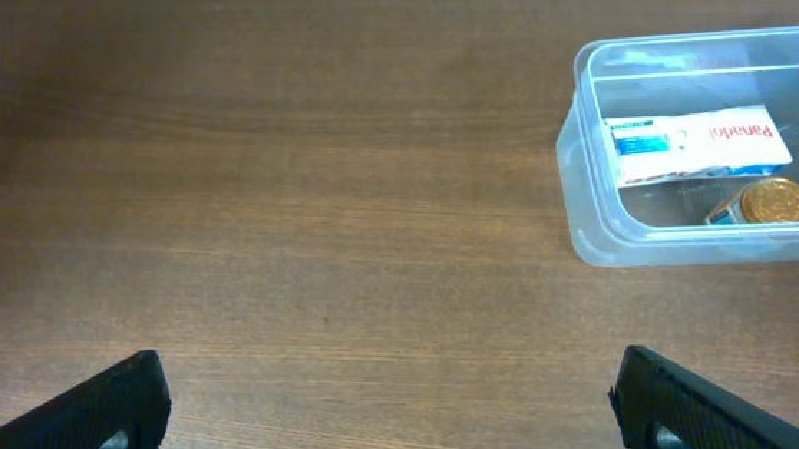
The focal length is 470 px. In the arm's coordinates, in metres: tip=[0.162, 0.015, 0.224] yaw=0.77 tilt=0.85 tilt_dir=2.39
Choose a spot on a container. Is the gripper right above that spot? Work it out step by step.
Container: pixel (782, 69)
Spot straight below the gripper: (413, 392)
Offset right in the picture ≈ 0.254 m
Offset up in the picture ≈ 0.205 m
Picture right, in the arm's axes = (cos(yaw), sin(yaw)) = (cos(0.77), sin(0.77)) = (0.718, 0.696)
Picture up, in the arm's axes = (-sin(yaw), cos(yaw)) = (-0.696, 0.718)
Move = offset right × picture right + offset up × picture up = 0.254 × (0.718, 0.696) + 0.205 × (-0.696, 0.718) = (0.040, 0.324) m
Target = tip + move = (0.162, 0.015) + (0.040, 0.324) = (0.202, 0.339) m
Length of the move = √(0.040² + 0.324²) = 0.326 m
Lined up (within 0.02 m)? 0.326 ≥ 0.02, so no
